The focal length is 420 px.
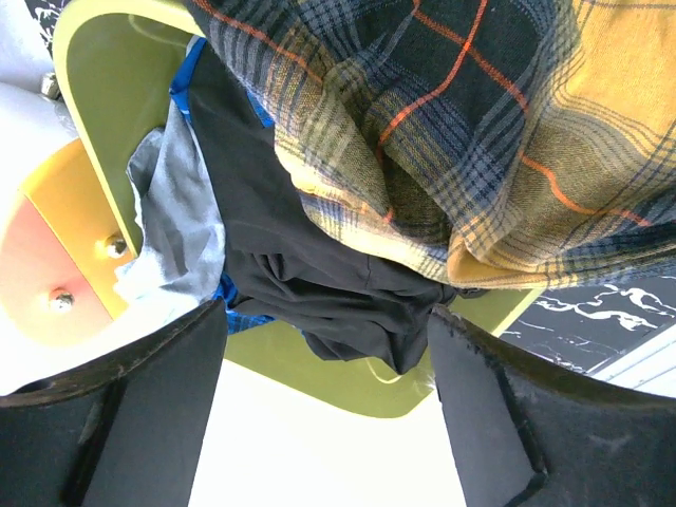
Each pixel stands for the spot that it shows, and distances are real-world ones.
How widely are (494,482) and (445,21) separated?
0.118 meters

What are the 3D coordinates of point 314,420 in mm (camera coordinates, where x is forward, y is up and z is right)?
(503, -200, -19)

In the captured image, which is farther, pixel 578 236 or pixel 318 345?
pixel 318 345

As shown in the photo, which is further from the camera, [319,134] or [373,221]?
[373,221]

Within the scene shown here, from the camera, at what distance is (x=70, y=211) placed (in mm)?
365

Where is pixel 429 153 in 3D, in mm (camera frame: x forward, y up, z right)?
(119, 29, 28)

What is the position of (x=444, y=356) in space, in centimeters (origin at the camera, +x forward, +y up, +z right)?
(12.5, -3.0, 3.4)

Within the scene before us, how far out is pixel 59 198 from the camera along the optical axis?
351mm

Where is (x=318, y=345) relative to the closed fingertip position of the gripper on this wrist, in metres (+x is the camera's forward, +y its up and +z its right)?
(0.319, -0.082, -0.011)

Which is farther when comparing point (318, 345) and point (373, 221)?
point (318, 345)

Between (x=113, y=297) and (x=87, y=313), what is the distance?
3.5 cm

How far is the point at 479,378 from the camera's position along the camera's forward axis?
0.314ft

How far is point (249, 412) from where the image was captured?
1.641 feet

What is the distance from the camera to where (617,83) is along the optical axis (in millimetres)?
124

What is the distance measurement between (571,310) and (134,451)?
47.4 cm

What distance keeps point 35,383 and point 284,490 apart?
0.451 metres

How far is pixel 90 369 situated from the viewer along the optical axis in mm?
83

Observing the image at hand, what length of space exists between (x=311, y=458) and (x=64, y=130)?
0.425 metres

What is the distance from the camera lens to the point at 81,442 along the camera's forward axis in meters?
0.063

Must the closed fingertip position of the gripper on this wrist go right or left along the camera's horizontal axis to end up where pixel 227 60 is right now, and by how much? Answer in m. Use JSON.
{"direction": "left", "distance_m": 0.026}

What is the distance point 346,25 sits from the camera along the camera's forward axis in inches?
4.80

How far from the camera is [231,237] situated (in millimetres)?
341

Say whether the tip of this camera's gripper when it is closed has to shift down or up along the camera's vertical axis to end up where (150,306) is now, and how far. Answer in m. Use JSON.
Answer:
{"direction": "down", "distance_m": 0.028}

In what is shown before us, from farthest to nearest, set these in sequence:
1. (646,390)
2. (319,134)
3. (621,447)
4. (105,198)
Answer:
(646,390)
(105,198)
(319,134)
(621,447)

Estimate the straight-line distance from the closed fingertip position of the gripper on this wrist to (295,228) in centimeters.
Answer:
15.7

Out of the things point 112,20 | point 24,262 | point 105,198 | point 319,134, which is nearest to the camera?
point 319,134

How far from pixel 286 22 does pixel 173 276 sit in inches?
9.86
